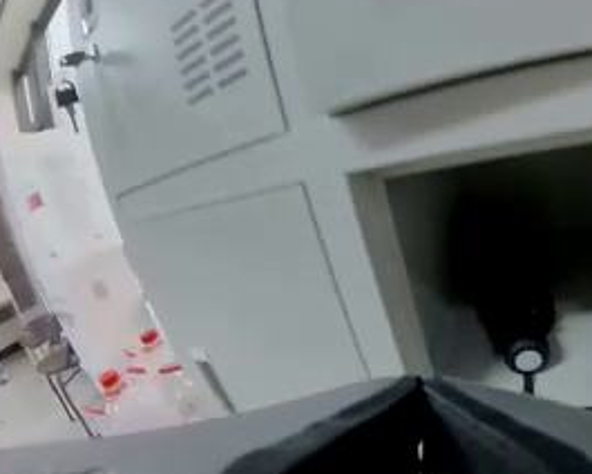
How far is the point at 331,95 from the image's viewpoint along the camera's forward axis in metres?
0.153

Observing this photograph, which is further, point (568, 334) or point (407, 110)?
point (568, 334)

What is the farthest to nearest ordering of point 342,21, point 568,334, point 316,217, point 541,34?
point 568,334 → point 316,217 → point 342,21 → point 541,34

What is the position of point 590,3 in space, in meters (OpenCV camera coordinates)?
(0.102, -0.089, 0.076)

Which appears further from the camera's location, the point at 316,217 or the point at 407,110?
the point at 316,217

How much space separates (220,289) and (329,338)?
0.114 metres

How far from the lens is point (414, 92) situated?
143 mm

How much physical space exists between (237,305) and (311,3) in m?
0.239

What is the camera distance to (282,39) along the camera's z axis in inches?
7.05

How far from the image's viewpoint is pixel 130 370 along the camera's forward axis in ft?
3.776

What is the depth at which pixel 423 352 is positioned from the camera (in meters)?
0.228

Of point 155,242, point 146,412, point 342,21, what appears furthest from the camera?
point 146,412

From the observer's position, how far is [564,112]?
0.104 meters

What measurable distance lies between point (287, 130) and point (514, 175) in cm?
41.8

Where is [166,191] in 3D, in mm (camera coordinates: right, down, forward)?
(-116, -39, 308)

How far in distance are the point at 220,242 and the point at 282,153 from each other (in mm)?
107

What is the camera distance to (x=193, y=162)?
0.881ft

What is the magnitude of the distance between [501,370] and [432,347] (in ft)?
0.262

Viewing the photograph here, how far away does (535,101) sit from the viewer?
11.0 centimetres

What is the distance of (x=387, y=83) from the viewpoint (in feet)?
0.443

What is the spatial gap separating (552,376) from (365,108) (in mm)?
271

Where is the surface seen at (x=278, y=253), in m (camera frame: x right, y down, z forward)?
(-0.013, 0.012, 0.246)

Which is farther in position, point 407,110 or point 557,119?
point 407,110
